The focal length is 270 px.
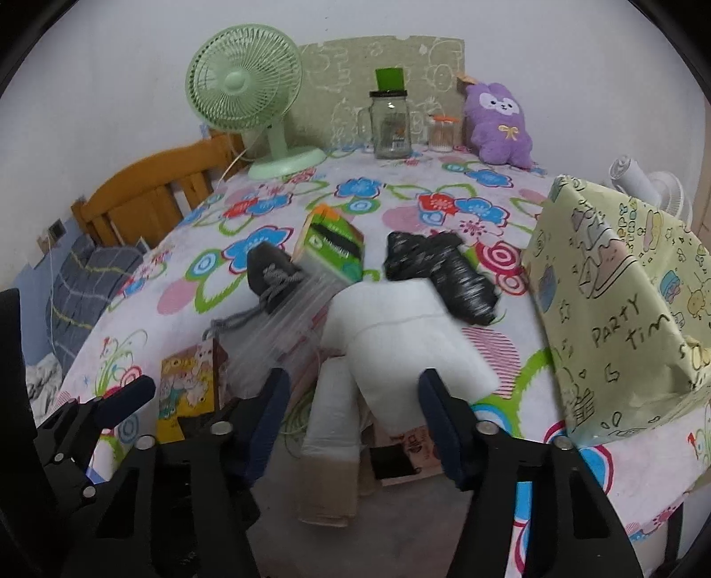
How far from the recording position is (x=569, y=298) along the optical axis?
126mm

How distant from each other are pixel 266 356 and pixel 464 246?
0.671 feet

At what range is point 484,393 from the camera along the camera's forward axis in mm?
127

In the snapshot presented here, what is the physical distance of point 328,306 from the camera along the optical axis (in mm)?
177

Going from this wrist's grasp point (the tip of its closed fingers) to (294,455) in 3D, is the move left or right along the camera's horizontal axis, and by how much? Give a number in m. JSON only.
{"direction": "left", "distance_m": 0.034}

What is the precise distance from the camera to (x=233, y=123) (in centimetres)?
37.2

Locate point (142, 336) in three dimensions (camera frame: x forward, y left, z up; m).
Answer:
(0.215, 0.212, -0.032)

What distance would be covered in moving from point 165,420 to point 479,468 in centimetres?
16.7

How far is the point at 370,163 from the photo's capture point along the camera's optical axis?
0.462m

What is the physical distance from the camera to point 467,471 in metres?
0.061

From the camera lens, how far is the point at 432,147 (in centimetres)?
50.7

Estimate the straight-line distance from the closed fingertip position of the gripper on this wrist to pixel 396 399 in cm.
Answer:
2.2

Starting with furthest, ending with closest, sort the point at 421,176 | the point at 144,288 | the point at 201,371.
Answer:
the point at 421,176, the point at 144,288, the point at 201,371

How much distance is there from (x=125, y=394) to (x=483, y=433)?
0.197 m

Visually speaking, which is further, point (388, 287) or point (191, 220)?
point (191, 220)

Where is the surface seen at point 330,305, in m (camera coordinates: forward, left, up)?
(0.161, 0.013, 0.000)

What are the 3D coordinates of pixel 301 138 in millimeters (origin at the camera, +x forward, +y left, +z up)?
(578, 126, 411)

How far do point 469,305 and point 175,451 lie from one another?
17.7cm

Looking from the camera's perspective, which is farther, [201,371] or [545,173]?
[545,173]

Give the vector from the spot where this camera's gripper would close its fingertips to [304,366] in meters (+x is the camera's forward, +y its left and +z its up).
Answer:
(0.038, 0.032, -0.002)

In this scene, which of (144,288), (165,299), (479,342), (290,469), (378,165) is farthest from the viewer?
(378,165)

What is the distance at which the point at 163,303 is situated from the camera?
0.246m

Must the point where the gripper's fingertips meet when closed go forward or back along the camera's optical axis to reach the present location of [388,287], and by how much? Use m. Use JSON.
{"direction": "forward", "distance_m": 0.030}

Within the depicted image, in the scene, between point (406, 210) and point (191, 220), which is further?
point (191, 220)

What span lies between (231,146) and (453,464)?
743mm

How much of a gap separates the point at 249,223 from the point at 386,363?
29.8cm

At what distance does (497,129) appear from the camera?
394 mm
